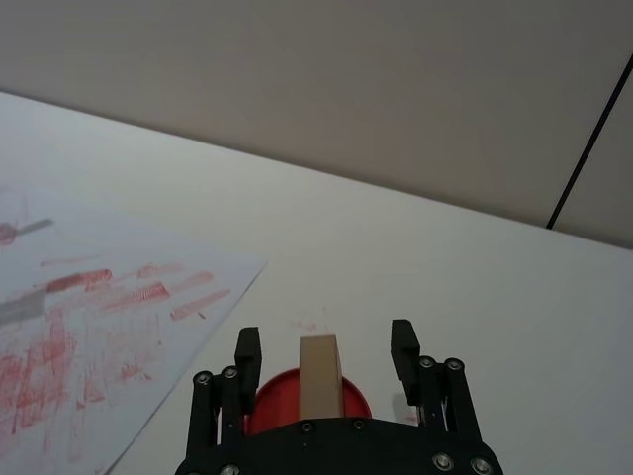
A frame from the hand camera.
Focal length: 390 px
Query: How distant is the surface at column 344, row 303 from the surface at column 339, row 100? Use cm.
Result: approximately 20.7 cm
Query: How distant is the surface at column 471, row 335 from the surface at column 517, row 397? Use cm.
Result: approximately 4.5 cm
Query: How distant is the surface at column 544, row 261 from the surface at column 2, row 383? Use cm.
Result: approximately 37.5 cm
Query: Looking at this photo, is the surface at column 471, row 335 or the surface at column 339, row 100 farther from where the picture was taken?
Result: the surface at column 339, row 100
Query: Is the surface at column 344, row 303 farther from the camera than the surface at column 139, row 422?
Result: yes
